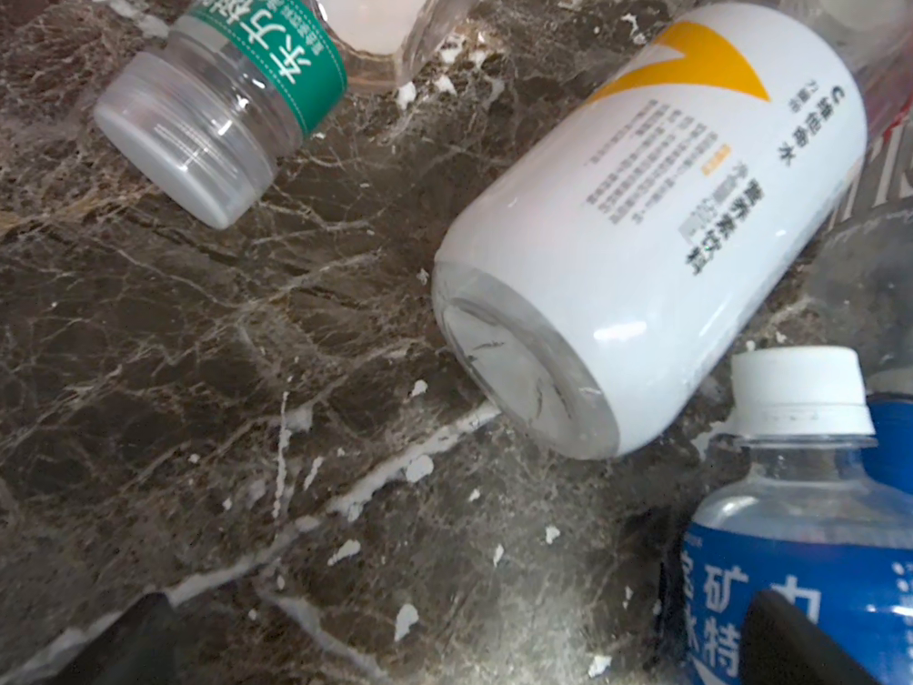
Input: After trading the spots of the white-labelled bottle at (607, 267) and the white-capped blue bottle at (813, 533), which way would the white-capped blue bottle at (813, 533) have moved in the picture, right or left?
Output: Left
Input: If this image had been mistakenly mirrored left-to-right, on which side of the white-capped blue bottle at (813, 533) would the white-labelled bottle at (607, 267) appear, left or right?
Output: Right
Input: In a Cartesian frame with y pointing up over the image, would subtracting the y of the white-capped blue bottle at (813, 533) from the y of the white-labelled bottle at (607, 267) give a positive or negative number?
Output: Positive
